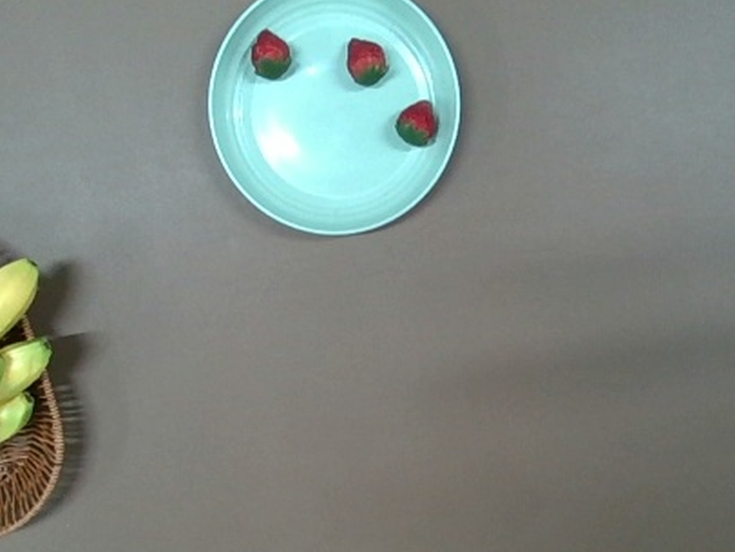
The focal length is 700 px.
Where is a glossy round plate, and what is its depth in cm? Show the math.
Location: (308, 143)
Endpoints: (209, 104), (458, 104)
Size in pixels = 458 - 209 = 249 px
Physical size ≈ 19.8 cm
Distance from the camera = focal length * physical size / size in pixels = 700 * 19.8 / 249 = 55.7 cm
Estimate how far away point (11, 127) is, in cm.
57.5
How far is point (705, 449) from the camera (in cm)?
63.5
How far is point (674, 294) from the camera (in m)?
0.608
